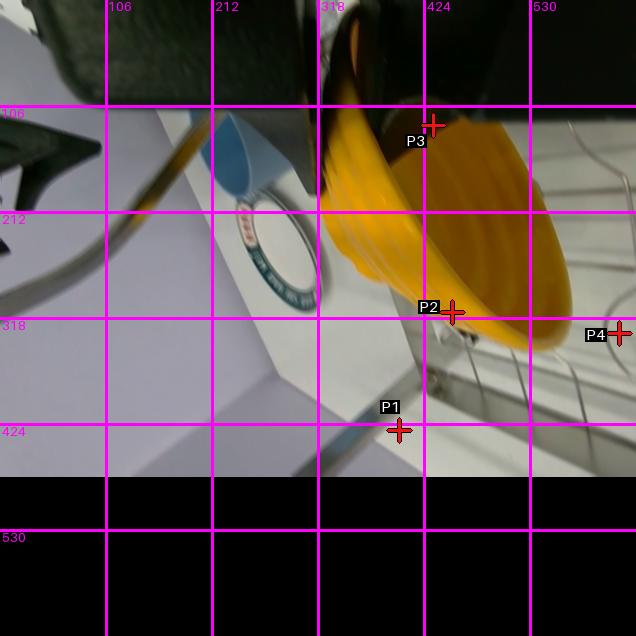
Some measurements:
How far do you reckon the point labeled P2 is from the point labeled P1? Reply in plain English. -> About 54.1 cm, straight-line.
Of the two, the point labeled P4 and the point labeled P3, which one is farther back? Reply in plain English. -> The point labeled P4 is further.
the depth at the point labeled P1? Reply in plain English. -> Approximately 56.9 cm.
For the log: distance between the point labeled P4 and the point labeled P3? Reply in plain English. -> Roughly 25.3 cm.
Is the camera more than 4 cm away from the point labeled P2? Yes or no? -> yes
